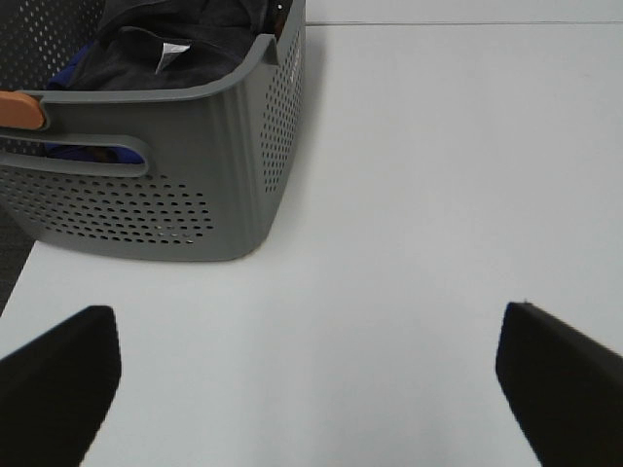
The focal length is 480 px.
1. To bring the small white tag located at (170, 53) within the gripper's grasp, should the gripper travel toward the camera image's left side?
yes
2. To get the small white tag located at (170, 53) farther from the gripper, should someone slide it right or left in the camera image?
left
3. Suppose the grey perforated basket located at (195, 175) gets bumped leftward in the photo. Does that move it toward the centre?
no
